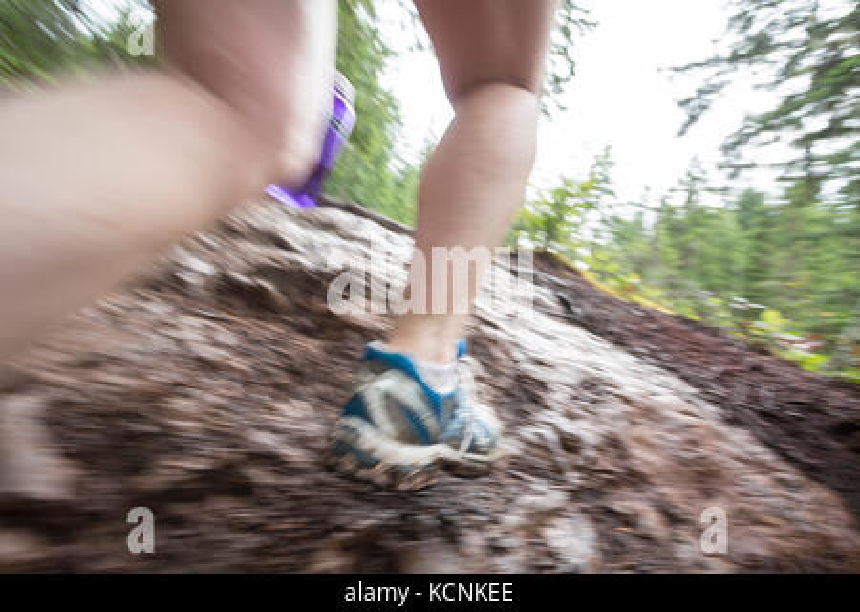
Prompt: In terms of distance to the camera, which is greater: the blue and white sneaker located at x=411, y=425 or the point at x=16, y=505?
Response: The blue and white sneaker located at x=411, y=425.

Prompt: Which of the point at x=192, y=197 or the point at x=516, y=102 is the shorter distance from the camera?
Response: The point at x=192, y=197.

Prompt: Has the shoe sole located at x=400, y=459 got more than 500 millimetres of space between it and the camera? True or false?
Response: True.

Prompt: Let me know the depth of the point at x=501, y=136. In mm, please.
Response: 683 millimetres.

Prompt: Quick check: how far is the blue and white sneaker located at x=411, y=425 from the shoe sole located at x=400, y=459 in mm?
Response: 43 millimetres.

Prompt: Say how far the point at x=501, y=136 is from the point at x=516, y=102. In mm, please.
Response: 48 millimetres.

